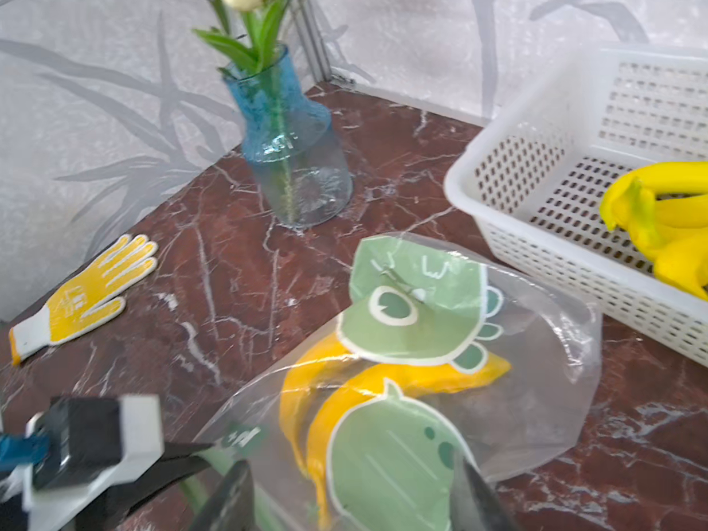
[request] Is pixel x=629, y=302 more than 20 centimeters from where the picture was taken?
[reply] yes
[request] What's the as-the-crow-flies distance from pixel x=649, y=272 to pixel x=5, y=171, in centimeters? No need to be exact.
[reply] They're about 83 centimeters apart.
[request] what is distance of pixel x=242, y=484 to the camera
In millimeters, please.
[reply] 87 millimeters.
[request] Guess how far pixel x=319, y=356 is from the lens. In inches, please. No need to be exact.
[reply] It's 14 inches away.
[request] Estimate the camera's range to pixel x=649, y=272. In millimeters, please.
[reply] About 362 millimeters.
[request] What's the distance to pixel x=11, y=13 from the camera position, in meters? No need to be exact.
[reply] Approximately 0.50 meters.
